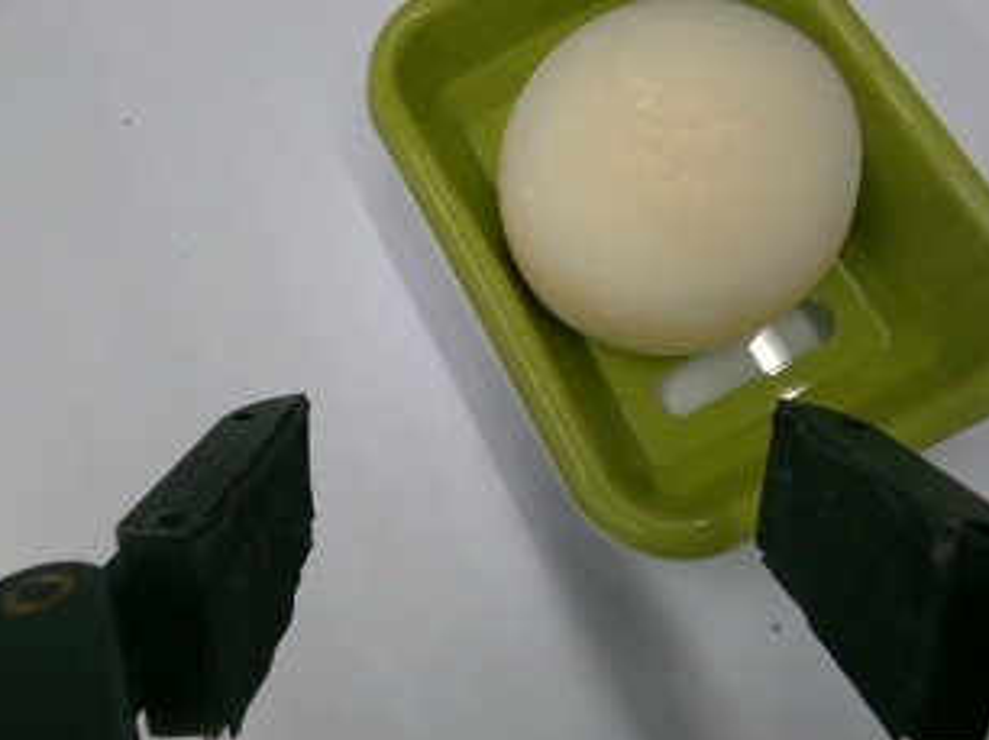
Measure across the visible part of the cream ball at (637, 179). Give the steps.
Real size ≈ 6.4 cm
Opposite edges: (496, 179), (858, 179)
Apparent size = 858 - 496 = 362 px
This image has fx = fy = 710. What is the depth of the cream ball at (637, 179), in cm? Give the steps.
Depth = focal length × real size / apparent size = 710 × 6.4 / 362 = 12.6 cm
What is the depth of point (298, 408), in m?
0.09
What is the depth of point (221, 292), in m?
0.18
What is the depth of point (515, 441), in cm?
16.4
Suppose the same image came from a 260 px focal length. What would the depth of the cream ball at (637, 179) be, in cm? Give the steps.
Depth = focal length × real size / apparent size = 260 × 6.4 / 362 = 4.6 cm
